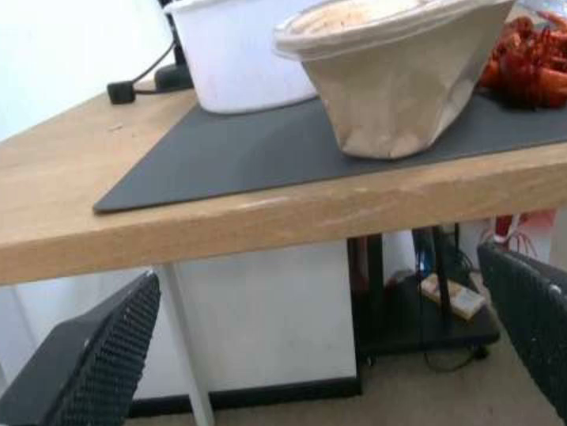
How far is the surface at x=256, y=424 from where the picture was taken? Give it in m. Answer in a sentence.
Answer:
The image puts the surface at x=256, y=424 at a depth of 1.049 meters.
What's the distance between the surface at x=285, y=353 and the surface at x=118, y=27? Give it in m. Answer in a sentence.
Answer:
The distance from the surface at x=285, y=353 to the surface at x=118, y=27 is 0.733 meters.
What's the difference between how far the surface at x=23, y=304 is and how far the surface at x=8, y=95 is from the camera? Give it in m. Answer in a sentence.
Answer:
Depth-wise, the surface at x=23, y=304 exceeds the surface at x=8, y=95 by 0.180 meters.
What's the depth of the surface at x=178, y=424 in this frame? Give it in m. Answer in a sentence.
Answer:
In this image, the depth of the surface at x=178, y=424 is roughly 1.101 meters.
Please determine how far apart the surface at x=8, y=95 and the surface at x=178, y=424 are. Give it in m. Answer in a sentence.
Answer:
Taking depth into account, the surface at x=8, y=95 and the surface at x=178, y=424 are 0.774 meters apart.
